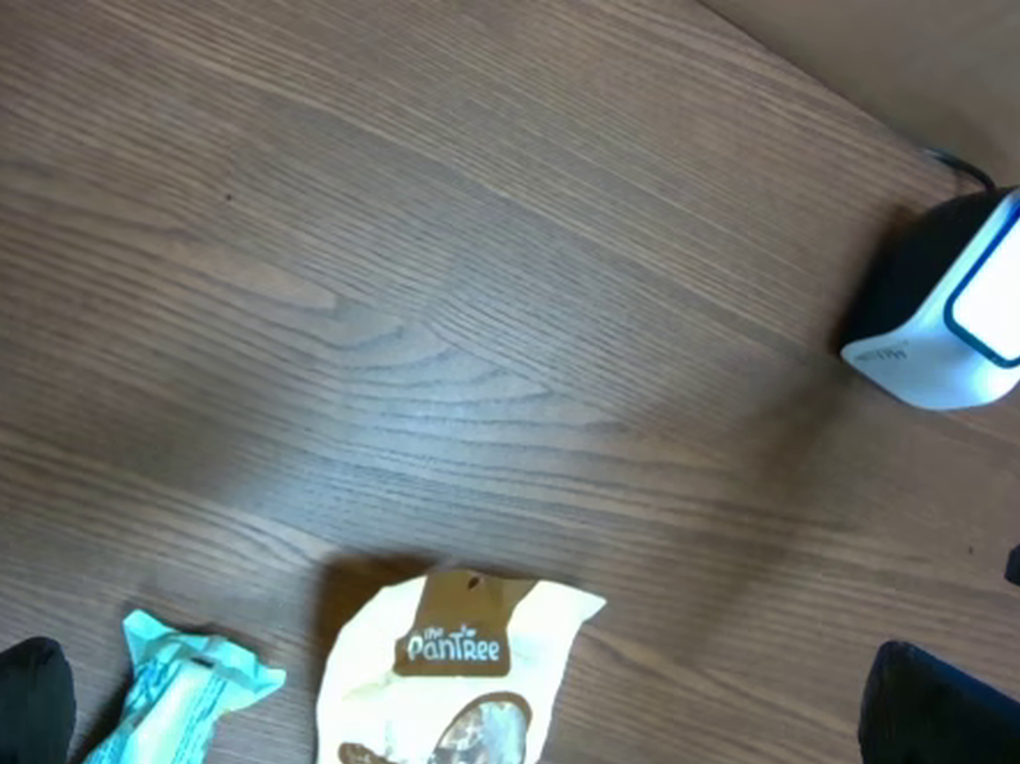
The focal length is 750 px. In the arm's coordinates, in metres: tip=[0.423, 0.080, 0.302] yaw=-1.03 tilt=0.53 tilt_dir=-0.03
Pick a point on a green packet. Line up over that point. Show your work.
Green packet: pixel (204, 679)
Going straight down, the gripper lands at: (272, 470)
Error right in the picture ≈ -0.033 m
Error up in the picture ≈ -0.092 m
Picture right, in the arm's axes = (cos(yaw), sin(yaw)) = (cos(-1.03), sin(-1.03)) = (0.515, -0.857)
Picture up, in the arm's axes = (-sin(yaw), cos(yaw)) = (0.857, 0.515)
Move = error right × picture right + error up × picture up = -0.033 × (0.515, -0.857) + (-0.092) × (0.857, 0.515) = (-0.096, -0.019) m
Goal = tip + move = (0.423, 0.080) + (-0.096, -0.019) = (0.327, 0.061) m
Distance to move = √((-0.096)² + (-0.019)²) = 0.098 m
Lined up before moving (within 0.02 m)? 0.098 ≥ 0.02, so no
